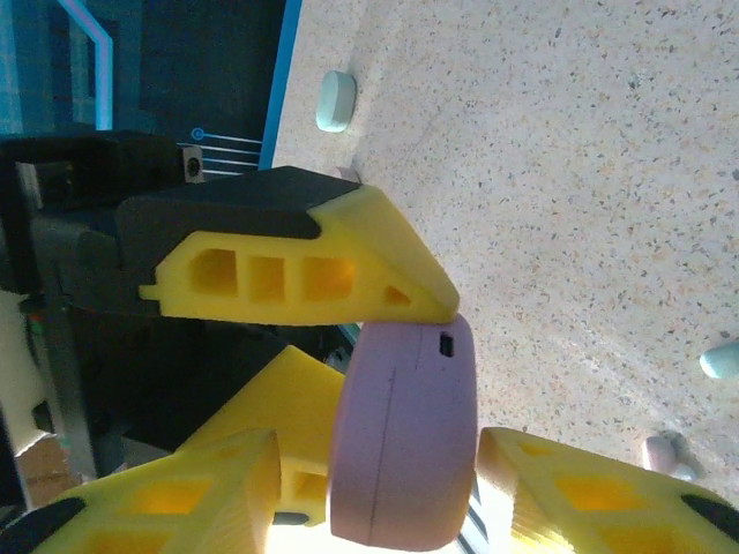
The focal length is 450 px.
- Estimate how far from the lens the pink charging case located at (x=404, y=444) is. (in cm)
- 7.7cm
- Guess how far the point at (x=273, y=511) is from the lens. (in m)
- 0.089m
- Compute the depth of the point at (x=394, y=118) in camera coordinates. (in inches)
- 16.2in
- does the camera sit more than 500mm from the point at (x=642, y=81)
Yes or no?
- no
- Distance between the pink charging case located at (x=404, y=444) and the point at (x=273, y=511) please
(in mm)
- 33mm
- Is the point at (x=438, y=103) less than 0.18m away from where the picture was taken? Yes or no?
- no
